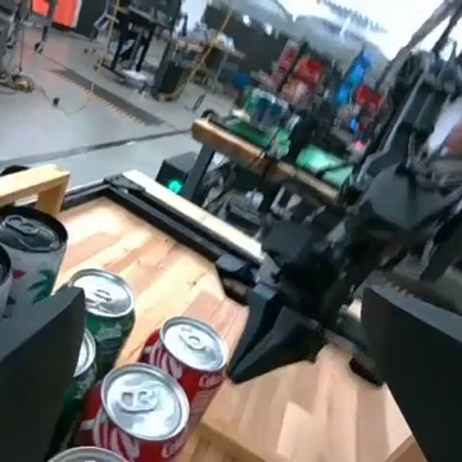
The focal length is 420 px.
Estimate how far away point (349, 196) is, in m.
0.43
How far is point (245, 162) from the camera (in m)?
1.72
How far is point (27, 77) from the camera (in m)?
4.07
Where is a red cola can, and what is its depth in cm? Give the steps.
Position in the image: (137, 408)
Edges: (86, 400), (186, 424)
Apparent size = sqrt((186 - 86)^2 + (424 - 400)^2) = 103 px
True size ≈ 6.0 cm
Depth = focal length * true size / apparent size = 420 * 6.0 / 103 = 24.5 cm
